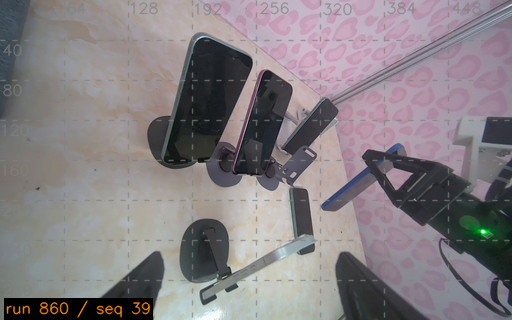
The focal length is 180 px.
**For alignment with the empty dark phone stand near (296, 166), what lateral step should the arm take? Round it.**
My estimate is 10 centimetres right.

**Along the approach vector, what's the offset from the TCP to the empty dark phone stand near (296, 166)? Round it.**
Around 25 centimetres to go.

